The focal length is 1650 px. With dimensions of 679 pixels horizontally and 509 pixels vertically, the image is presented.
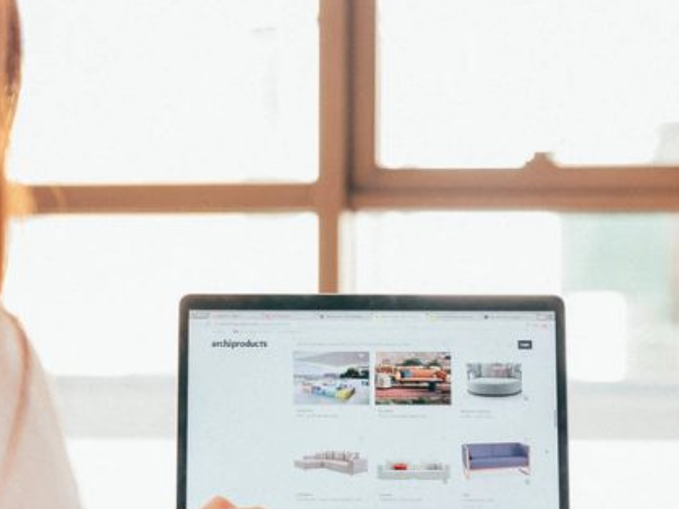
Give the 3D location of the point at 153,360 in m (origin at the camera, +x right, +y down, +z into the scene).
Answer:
(-0.32, 0.18, 2.85)

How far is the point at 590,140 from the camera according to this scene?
278 centimetres

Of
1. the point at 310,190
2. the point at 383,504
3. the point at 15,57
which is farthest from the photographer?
the point at 310,190

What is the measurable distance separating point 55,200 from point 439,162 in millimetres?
656

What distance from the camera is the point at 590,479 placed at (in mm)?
2647

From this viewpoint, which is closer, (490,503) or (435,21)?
(490,503)

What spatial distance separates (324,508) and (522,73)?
4.23ft

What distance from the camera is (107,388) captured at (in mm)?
2991

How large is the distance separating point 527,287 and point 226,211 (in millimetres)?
522

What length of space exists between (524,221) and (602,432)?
117 cm

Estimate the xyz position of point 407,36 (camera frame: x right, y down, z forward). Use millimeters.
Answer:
(114, -367, 2816)

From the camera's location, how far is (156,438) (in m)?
2.87

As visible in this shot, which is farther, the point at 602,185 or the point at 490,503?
the point at 602,185

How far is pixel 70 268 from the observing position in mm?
2839

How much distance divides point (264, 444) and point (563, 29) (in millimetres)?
1319

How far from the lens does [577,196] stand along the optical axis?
9.04 feet

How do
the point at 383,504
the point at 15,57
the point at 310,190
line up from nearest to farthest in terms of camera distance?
1. the point at 15,57
2. the point at 383,504
3. the point at 310,190

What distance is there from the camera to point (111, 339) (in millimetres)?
2836

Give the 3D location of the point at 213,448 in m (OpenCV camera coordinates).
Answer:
(-0.13, 0.20, 1.72)

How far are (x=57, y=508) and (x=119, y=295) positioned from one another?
2.02 m

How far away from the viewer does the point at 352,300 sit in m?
1.77

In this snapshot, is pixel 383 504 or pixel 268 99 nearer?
pixel 383 504

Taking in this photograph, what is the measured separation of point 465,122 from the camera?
9.20 feet
